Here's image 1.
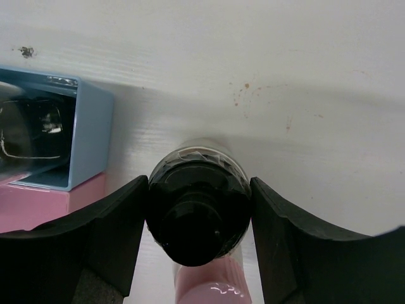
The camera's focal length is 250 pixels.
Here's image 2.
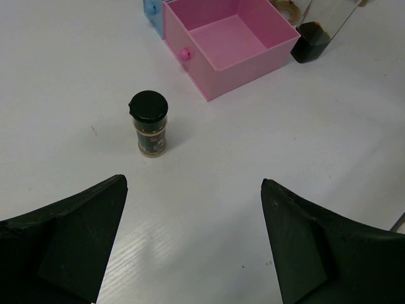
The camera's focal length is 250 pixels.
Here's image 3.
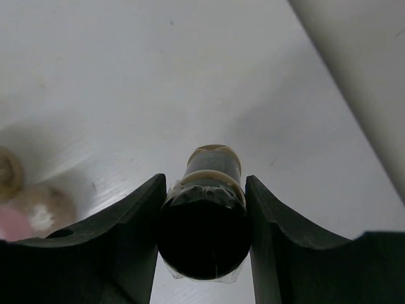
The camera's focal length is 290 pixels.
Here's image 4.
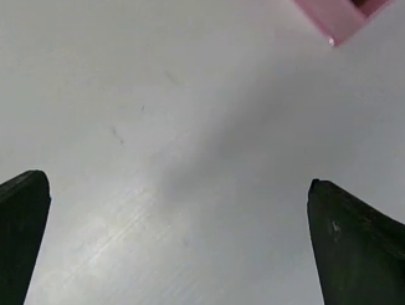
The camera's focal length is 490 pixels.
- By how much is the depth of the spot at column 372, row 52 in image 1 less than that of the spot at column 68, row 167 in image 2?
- 9.1 cm.
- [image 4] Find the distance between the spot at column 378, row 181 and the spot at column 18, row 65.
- About 30.6 cm.
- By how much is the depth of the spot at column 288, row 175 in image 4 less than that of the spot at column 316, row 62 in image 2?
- 7.8 cm.
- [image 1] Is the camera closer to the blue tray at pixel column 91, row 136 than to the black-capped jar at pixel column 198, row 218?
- No.
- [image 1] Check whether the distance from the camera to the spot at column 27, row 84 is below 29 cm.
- Yes.
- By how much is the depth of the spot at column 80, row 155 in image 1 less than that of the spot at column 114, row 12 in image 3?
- 13.8 cm.
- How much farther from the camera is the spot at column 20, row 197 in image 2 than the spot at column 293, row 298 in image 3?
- 24.2 cm.
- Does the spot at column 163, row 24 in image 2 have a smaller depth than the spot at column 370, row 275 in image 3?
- No.
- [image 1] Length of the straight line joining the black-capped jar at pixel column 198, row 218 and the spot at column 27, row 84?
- About 14.4 cm.
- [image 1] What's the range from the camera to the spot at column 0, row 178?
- About 13.1 cm.
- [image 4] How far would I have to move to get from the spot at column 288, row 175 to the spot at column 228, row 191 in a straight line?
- About 5.0 cm.
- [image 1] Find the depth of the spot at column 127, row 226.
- About 10.9 cm.
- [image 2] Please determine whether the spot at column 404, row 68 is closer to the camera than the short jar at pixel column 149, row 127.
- No.
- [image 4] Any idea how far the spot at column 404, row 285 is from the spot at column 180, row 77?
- About 32.7 cm.
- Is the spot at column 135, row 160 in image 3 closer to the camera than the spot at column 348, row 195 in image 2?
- Yes.
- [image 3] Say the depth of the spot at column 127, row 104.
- About 30.8 cm.
